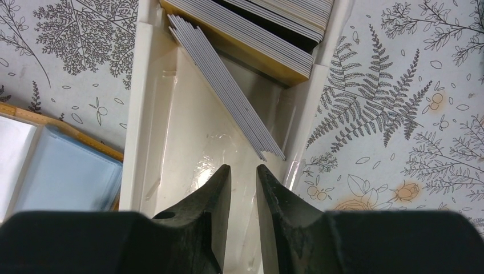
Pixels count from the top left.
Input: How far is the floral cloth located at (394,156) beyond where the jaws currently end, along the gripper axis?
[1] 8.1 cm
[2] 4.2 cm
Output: 2
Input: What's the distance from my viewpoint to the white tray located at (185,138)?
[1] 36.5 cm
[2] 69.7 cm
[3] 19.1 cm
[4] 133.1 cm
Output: 3
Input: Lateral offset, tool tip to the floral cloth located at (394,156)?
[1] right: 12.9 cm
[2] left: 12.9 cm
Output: 1
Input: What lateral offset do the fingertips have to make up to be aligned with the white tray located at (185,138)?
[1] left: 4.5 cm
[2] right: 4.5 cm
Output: 1
